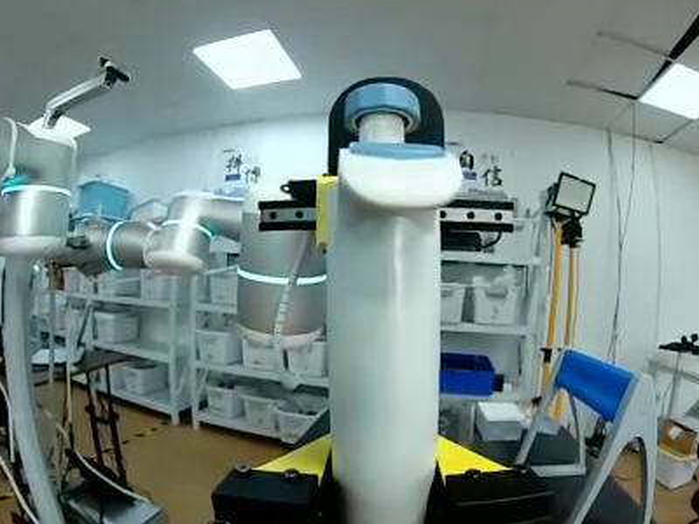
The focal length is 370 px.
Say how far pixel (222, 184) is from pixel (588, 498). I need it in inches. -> About 132.1 inches, straight-line.
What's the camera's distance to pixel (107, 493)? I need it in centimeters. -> The depth is 90.8 centimeters.
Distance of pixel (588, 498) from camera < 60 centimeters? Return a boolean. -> true
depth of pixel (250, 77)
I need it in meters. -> Depth: 2.429 meters.
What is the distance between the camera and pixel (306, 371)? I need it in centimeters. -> Around 231.8 centimeters.
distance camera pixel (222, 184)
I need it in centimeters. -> It's roughly 316.9 centimeters from the lens.
